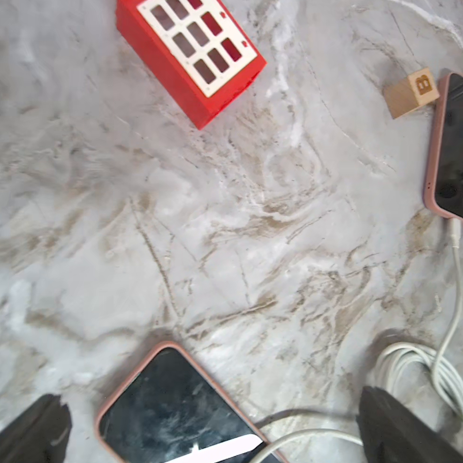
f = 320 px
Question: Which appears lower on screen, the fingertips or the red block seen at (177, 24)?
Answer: the fingertips

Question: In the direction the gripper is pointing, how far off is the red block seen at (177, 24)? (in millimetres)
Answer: 193 millimetres

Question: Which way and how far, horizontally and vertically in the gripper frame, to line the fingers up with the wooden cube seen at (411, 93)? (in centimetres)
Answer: 18.4 centimetres right and 6.1 centimetres up

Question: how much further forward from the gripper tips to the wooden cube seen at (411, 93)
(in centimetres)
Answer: 25.1 centimetres

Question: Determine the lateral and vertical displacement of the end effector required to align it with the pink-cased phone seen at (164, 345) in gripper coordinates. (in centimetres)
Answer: 3.3 centimetres left and 7.6 centimetres down

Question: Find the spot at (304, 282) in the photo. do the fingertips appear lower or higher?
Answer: lower

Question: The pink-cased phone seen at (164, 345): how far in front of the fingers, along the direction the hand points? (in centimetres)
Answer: 9.7 centimetres

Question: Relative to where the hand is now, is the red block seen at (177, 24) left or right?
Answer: left

